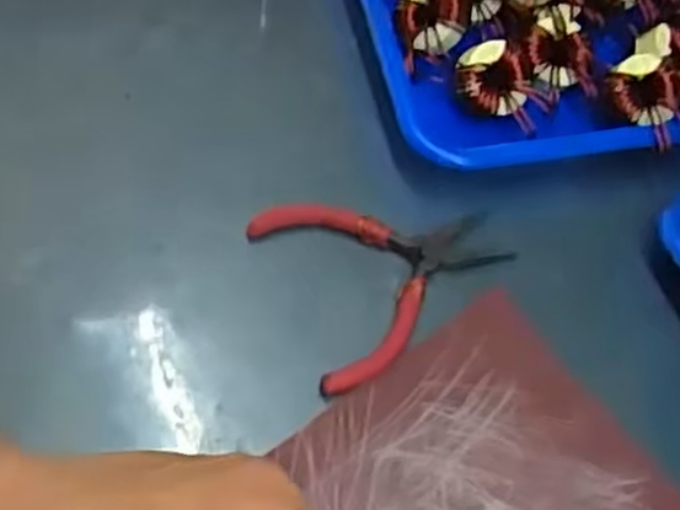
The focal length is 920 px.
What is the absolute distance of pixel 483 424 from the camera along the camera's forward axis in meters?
0.409

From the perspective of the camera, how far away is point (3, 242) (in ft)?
1.381

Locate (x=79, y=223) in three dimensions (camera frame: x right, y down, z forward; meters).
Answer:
(-0.122, -0.015, 0.432)

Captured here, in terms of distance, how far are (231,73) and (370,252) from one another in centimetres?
13.0

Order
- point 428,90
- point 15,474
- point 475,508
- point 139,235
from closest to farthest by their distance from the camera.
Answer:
1. point 15,474
2. point 475,508
3. point 139,235
4. point 428,90

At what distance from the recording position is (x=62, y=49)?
0.480 metres

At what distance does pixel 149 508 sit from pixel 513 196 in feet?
0.918

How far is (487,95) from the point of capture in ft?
1.561

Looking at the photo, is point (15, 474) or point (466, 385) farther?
point (466, 385)

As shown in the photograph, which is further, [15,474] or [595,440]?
[595,440]

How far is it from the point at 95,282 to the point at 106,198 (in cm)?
4.1

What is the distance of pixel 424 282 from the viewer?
431mm

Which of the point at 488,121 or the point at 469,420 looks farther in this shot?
the point at 488,121

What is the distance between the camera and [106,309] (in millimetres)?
427

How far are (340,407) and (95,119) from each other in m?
0.191

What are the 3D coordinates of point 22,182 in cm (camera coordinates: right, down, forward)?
(-14.9, -3.4, 43.3)

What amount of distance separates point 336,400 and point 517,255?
0.120 m

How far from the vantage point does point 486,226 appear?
0.453 m

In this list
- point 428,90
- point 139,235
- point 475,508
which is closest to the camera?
point 475,508

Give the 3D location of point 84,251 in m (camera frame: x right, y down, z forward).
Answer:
(-0.119, -0.002, 0.429)

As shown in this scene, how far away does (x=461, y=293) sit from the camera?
44.2 centimetres

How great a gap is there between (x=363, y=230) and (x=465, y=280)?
5.5cm

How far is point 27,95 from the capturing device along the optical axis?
46.1 cm
